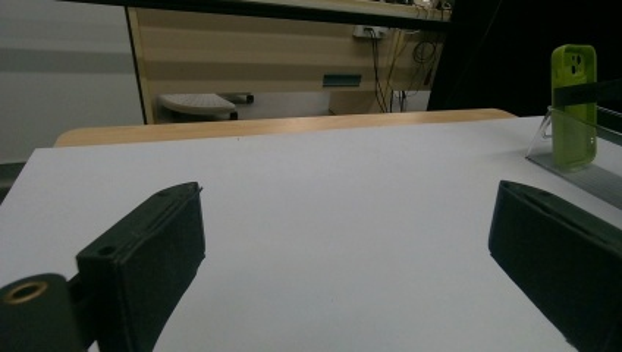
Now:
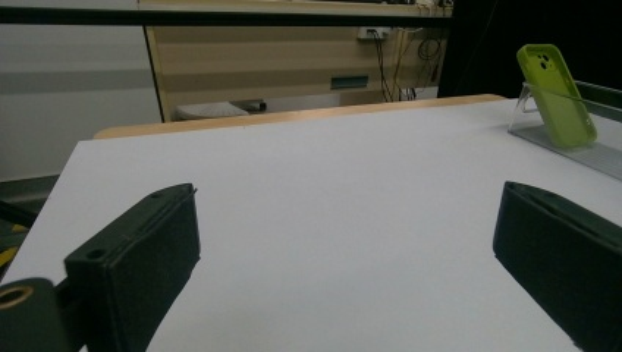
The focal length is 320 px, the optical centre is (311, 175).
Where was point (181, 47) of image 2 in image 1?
[166, 32]
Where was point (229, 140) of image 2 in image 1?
[220, 153]
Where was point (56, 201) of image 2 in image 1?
out of view
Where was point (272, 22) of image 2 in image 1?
[266, 14]
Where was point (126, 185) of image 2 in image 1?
[93, 213]
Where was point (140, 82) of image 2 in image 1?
[119, 68]
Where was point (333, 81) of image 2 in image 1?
[325, 78]
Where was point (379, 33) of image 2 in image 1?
[376, 32]
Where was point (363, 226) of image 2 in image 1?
[382, 281]
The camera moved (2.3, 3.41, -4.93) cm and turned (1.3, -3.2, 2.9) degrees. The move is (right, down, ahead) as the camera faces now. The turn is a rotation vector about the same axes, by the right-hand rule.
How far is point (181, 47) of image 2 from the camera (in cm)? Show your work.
In image 1: (166, 32)
Lens distortion: small
Corrected for the turn = (166, 32) rotated by (-1.3, 3.2, -2.9) degrees = (182, 51)
Shift in y = 51 - 47 = 4 px, too small to triangulate
Estimated depth: about 128.3 cm
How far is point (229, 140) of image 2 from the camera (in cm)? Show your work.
In image 1: (220, 153)
Lens distortion: small
Corrected for the turn = (220, 153) rotated by (-1.3, 3.2, -2.9) degrees = (238, 165)
Shift in y = 165 - 140 = 25 px
Pixels from centre = 165 - 175 = -10 px
Depth = (focal length * move down - pixels from centre * move ahead) / shift = (320 * 3.41 - (-10) * (-4.93)) / 25 = (1091.2 - 49.3) / 25 = 1041.9 / 25 = 41.7 cm
